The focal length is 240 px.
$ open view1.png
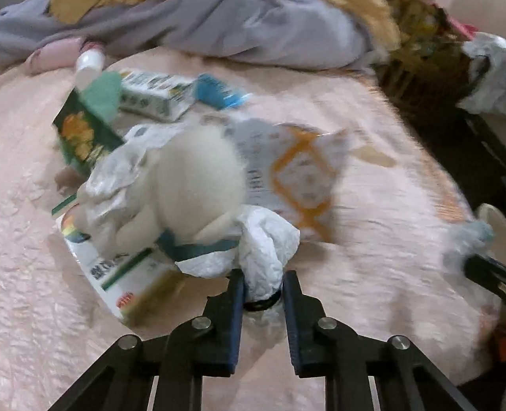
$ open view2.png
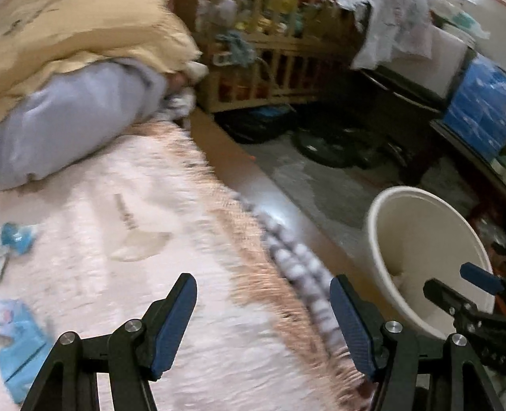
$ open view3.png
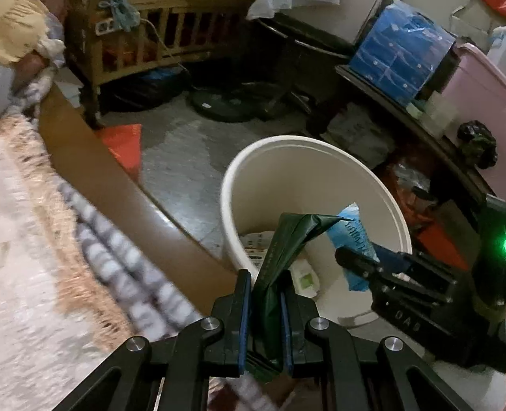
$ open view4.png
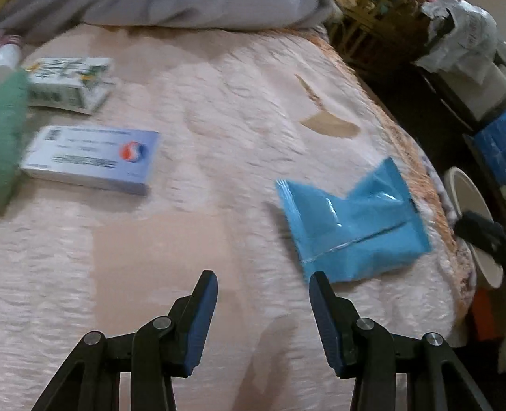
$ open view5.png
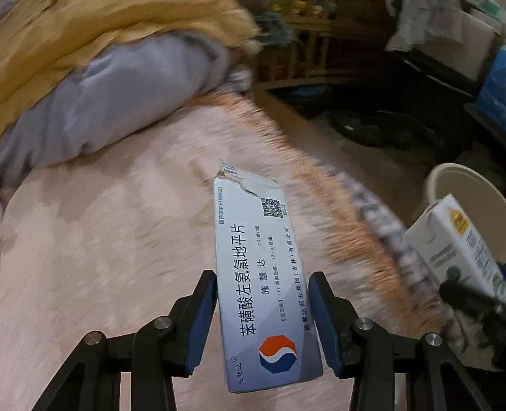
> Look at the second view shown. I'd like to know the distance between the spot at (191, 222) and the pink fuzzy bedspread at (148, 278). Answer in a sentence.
The spot at (191, 222) and the pink fuzzy bedspread at (148, 278) are 75 mm apart.
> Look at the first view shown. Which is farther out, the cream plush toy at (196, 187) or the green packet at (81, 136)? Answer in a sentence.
Between the green packet at (81, 136) and the cream plush toy at (196, 187), the one that lies farther from the camera is the green packet.
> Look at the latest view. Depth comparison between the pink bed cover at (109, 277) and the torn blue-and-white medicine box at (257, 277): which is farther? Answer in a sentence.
Given the pink bed cover at (109, 277) and the torn blue-and-white medicine box at (257, 277), the farther one from the lens is the pink bed cover.
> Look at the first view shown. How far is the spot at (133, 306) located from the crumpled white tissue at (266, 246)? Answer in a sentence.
Taking depth into account, the spot at (133, 306) and the crumpled white tissue at (266, 246) are 85 mm apart.
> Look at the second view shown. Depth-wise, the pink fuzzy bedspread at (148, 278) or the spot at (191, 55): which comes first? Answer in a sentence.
Depth-wise, of the pink fuzzy bedspread at (148, 278) and the spot at (191, 55), the nearer is the pink fuzzy bedspread at (148, 278).
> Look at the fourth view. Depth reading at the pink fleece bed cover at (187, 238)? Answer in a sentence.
Relative to the camera, the pink fleece bed cover at (187, 238) sits at a depth of 152 mm.
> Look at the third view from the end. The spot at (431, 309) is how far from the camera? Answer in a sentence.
Judging by eye, the spot at (431, 309) is 112 mm from the camera.
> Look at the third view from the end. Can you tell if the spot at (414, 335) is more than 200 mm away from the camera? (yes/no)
No
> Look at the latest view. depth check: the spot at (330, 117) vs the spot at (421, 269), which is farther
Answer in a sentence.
Comparing the spot at (421, 269) and the spot at (330, 117), the more distant object is the spot at (330, 117).
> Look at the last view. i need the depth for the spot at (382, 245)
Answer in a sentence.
From the lens, the spot at (382, 245) is about 203 mm away.
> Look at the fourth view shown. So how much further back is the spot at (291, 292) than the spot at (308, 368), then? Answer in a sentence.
The depth of the spot at (291, 292) exceeds that of the spot at (308, 368) by 26 mm.
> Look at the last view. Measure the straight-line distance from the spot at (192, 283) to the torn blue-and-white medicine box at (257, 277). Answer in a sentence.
A straight line from the spot at (192, 283) to the torn blue-and-white medicine box at (257, 277) would be 115 mm long.
